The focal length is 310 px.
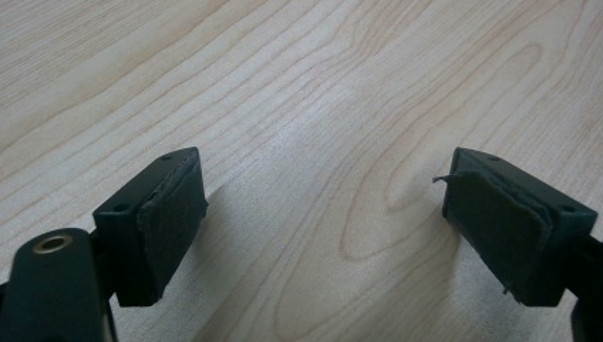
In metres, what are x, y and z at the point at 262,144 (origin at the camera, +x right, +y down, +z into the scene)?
(-0.015, -0.010, 0.114)

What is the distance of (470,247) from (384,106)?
0.195ft

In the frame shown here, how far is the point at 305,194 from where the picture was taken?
10.6cm

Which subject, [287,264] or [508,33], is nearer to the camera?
[287,264]

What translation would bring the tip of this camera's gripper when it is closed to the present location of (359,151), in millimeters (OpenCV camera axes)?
(11, -9, 2)

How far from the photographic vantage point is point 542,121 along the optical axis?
12.0 cm

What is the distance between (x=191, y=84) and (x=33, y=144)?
60 millimetres

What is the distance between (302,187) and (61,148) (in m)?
0.09

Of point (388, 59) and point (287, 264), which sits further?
point (388, 59)

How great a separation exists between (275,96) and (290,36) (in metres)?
0.03

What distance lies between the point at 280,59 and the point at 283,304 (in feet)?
0.32

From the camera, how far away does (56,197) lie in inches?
4.07

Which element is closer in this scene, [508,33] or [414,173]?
[414,173]

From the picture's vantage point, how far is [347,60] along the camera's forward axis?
0.434ft

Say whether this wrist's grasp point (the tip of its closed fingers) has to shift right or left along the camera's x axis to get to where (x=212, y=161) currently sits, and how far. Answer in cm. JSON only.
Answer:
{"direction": "left", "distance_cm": 4.2}

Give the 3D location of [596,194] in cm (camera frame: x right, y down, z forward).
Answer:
(10.6, 0.8, 11.0)

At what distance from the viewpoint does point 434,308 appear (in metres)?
0.10

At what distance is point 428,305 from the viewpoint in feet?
0.32

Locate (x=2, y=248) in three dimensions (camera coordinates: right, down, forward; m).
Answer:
(-0.096, 0.025, 0.098)

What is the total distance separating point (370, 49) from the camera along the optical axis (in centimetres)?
13.6

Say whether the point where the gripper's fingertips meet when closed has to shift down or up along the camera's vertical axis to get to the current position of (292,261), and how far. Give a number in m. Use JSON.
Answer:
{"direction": "down", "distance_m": 0.027}

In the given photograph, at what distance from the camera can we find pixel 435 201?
10.8 centimetres

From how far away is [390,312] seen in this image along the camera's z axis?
3.75 inches

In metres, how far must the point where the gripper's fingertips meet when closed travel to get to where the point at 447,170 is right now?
0.04
